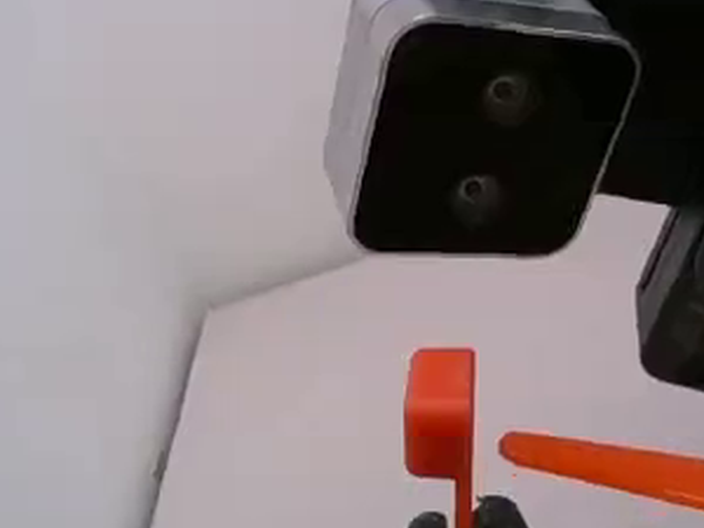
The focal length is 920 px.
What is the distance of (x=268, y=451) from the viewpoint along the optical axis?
765 millimetres

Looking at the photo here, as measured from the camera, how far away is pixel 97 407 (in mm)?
761

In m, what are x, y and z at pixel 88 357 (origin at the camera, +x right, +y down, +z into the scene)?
(-0.211, 0.075, 0.775)

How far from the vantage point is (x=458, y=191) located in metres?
0.136

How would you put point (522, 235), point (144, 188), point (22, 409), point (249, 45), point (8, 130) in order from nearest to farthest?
point (522, 235)
point (22, 409)
point (8, 130)
point (249, 45)
point (144, 188)

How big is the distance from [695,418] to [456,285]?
311 mm

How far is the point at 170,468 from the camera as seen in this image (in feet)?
2.621

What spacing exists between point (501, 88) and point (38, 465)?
0.603m

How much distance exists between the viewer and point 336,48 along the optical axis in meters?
0.882

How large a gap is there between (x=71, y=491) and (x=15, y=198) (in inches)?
9.13

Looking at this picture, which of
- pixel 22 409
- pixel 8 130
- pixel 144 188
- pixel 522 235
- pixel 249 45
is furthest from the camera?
pixel 144 188

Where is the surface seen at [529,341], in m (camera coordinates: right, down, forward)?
(0.148, 0.064, 0.756)

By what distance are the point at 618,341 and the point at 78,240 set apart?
18.33 inches

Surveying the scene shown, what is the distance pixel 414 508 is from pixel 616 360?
191 mm

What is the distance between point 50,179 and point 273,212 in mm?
238

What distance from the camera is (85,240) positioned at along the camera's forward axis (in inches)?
32.95

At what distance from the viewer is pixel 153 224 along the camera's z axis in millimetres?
971

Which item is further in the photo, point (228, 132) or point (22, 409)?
point (228, 132)

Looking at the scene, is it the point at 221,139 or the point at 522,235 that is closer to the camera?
the point at 522,235

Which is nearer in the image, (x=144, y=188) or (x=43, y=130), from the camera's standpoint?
(x=43, y=130)

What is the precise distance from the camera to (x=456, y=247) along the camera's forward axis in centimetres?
13.9

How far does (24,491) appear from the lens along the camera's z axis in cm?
63.5

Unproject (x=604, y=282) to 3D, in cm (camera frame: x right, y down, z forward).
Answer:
(22.1, 1.6, 78.5)
